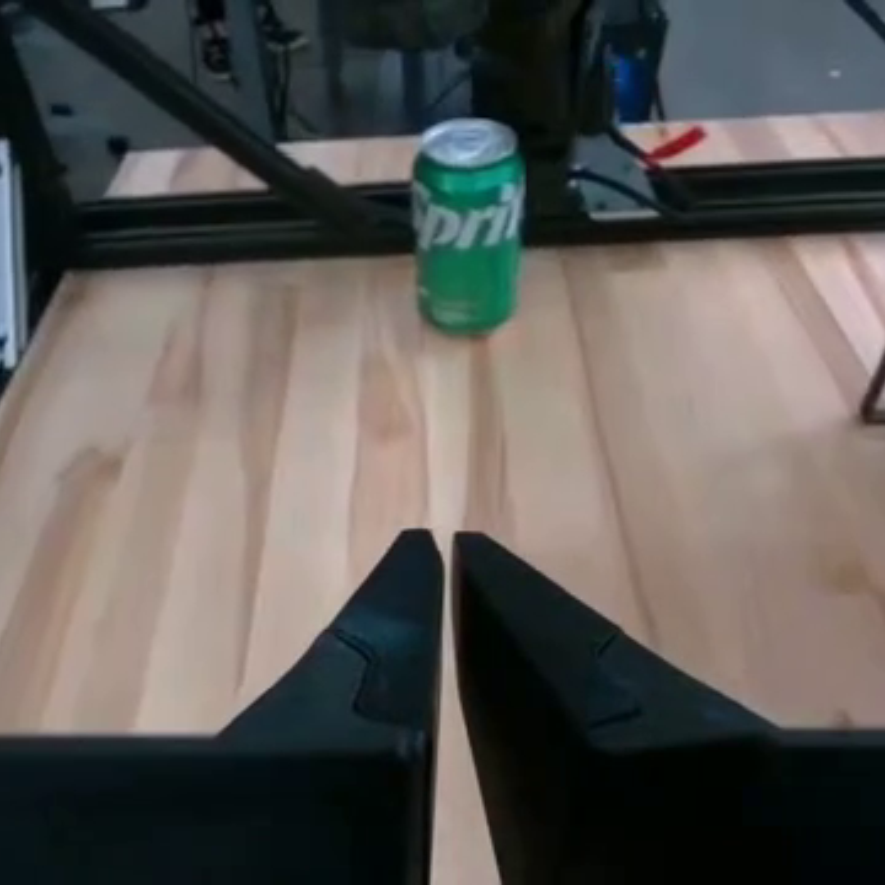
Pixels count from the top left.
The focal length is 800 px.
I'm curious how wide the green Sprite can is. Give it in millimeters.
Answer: 61
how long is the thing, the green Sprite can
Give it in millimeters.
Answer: 127
